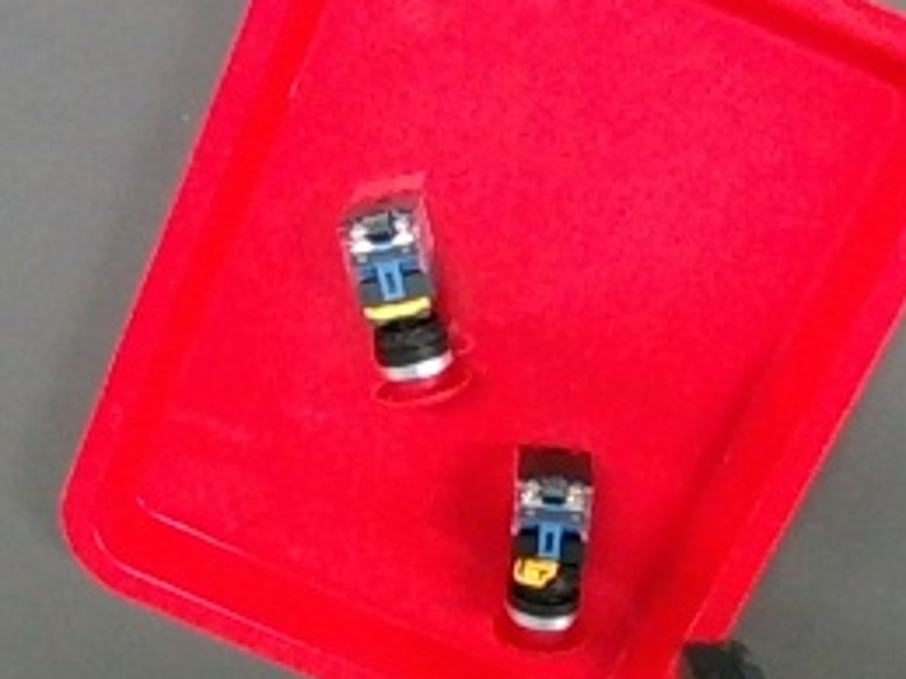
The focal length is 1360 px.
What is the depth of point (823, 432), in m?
0.516
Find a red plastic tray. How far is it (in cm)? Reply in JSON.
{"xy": [690, 155], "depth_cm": 51.9}
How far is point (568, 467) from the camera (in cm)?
53.6
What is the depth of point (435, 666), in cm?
56.6
